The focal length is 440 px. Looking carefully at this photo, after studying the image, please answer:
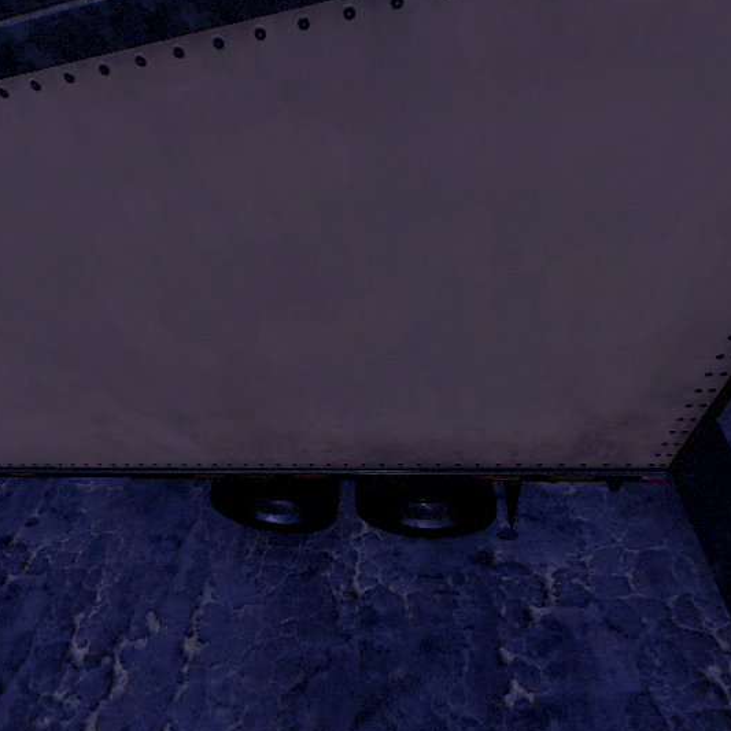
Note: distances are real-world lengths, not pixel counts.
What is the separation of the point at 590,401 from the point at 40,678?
4.90m

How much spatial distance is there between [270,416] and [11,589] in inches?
157

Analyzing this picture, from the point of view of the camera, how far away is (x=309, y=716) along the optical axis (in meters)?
3.31

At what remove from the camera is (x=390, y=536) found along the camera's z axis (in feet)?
13.1

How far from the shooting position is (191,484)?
186 inches

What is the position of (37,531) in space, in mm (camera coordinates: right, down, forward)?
(-3588, 1803, 4704)

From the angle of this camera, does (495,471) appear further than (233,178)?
Yes

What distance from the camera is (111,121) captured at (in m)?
1.29

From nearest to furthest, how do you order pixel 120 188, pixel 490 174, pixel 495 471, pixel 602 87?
pixel 602 87
pixel 490 174
pixel 120 188
pixel 495 471

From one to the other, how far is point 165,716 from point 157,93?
4.26 m

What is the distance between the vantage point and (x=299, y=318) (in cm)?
192

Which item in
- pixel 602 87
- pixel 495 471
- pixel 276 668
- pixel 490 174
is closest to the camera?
pixel 602 87

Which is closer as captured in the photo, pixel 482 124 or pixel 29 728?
pixel 482 124

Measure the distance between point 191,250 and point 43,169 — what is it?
1.78 ft

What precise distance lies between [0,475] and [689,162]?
482 centimetres

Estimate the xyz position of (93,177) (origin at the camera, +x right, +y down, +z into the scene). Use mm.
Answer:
(-947, -654, 1444)

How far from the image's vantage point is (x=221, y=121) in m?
1.28

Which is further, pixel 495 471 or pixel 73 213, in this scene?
pixel 495 471

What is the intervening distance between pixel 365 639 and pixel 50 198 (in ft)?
11.8

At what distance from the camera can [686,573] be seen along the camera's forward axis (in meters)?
3.46

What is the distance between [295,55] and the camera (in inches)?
44.7

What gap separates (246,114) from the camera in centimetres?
126

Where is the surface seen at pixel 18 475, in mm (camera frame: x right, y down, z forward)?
(-2858, 896, 3508)
